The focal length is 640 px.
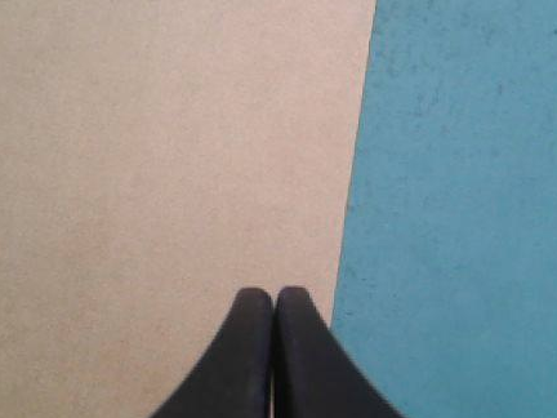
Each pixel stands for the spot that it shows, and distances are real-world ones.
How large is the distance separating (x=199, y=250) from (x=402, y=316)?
0.096 m

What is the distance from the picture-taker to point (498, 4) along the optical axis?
31.6 centimetres

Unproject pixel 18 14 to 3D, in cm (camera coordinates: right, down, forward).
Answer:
(-11.8, -8.8, 28.4)

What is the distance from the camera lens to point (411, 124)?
0.995 feet

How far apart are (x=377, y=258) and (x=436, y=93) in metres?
0.085

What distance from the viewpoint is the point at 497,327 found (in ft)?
0.979

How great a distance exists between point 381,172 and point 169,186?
0.098 m

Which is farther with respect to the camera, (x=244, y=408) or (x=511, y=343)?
(x=511, y=343)

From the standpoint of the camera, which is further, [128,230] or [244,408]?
[128,230]

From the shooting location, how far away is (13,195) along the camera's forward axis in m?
0.274

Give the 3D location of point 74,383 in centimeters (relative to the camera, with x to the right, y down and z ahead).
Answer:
(-8.5, 7.2, 26.9)

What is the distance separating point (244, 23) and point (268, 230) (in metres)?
0.099

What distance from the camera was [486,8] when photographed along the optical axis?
31.5cm

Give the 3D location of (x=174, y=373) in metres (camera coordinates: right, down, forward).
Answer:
(-0.044, 0.069, 0.275)

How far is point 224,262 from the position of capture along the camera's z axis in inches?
11.17

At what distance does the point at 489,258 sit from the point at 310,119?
0.105 metres

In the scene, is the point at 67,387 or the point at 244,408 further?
the point at 67,387

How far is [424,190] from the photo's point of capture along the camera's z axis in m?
0.301

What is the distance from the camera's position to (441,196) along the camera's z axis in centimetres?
30.1

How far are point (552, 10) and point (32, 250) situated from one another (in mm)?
274

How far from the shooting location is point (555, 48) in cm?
31.8
